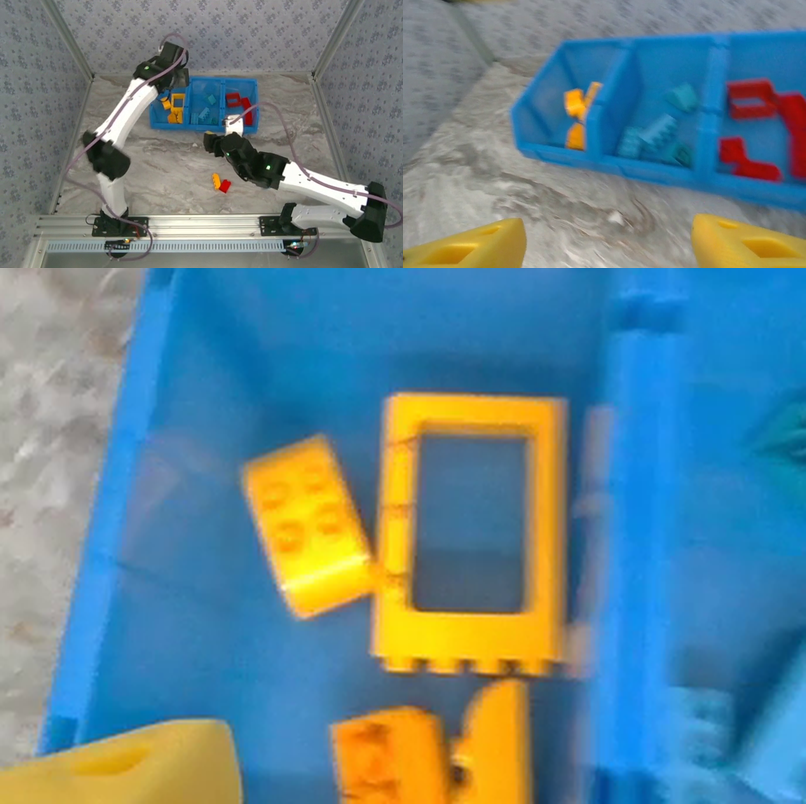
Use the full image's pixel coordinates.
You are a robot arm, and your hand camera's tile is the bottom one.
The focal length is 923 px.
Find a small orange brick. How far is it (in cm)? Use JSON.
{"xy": [308, 529], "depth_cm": 32.4}
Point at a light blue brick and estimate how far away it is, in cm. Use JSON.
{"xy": [802, 718], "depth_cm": 31.7}
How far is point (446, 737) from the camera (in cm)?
33.7
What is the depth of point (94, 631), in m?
0.245
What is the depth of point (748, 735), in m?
0.344
